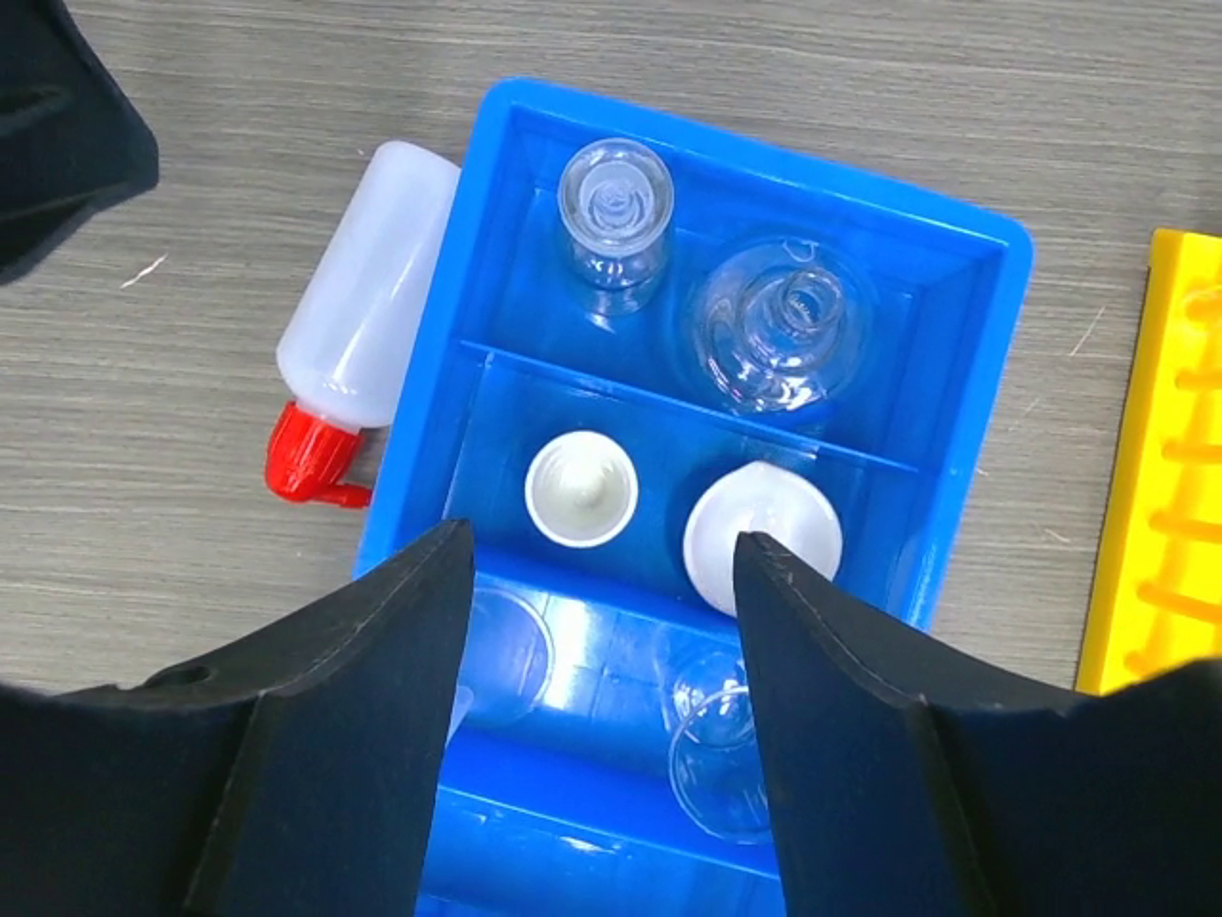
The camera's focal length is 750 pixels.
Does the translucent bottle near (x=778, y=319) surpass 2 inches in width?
Yes.
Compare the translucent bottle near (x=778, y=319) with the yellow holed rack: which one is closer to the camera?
translucent bottle
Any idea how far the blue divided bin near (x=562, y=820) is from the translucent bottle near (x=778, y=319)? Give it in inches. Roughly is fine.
8
